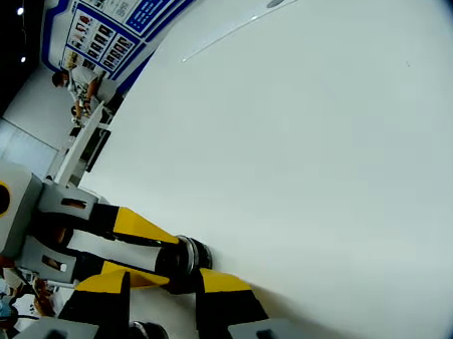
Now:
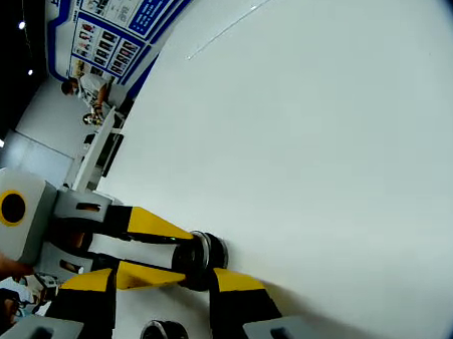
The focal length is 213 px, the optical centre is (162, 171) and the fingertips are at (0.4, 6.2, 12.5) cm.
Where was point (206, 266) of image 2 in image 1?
[190, 270]
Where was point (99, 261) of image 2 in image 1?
[83, 259]
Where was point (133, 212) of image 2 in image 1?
[119, 212]
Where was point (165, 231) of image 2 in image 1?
[151, 233]
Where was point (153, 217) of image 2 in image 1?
[139, 218]
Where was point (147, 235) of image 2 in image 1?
[132, 236]
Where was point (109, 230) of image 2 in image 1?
[94, 228]
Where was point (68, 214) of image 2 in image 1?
[53, 209]
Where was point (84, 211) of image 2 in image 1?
[69, 207]
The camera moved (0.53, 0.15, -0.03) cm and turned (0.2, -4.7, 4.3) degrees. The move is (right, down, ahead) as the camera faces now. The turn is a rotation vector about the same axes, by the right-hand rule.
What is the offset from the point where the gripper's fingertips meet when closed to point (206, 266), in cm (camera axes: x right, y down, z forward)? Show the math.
Match in image 1: (190, 270)
Lens distortion: large, but it has little effect on this depth
Corrected for the turn = (190, 270) rotated by (-0.2, 4.7, -4.3) degrees = (216, 269)
Disparity in x = 216 − 206 = 10 px
Pixels from centre = 216 − 162 = 54 px
Depth = (focal length × move right − pixels from centre × move ahead) ÷ disparity = (213 × 0.53 − 54 × (-0.03)) ÷ 10 = (112.89 − (-1.62)) ÷ 10 = 114.51 ÷ 10 = 11.5 cm
Right of the camera ≈ 2.6 cm
Down from the camera ≈ 5.6 cm
From the fingertips = (right, down, depth) − fingertips = (2.6, 5.6, 11.5) − (0.4, 6.2, 12.5) = (2.2, -0.6, -1.0) cm
Would closing now pinch that exact spot? maybe
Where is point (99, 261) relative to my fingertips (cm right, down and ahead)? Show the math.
Match in image 1: (83, 259)
Lens distortion: too large to triangulate
Depth ≈ 14.0 cm
Right of the camera ≈ -4.5 cm
Down from the camera ≈ 6.5 cm
From the fingertips = (right, down, depth) − fingertips = (-4.5, 6.5, 14.0) − (0.4, 6.2, 12.5) = (-4.9, 0.3, 1.5) cm
Would closing now pinch that exact spot? maybe
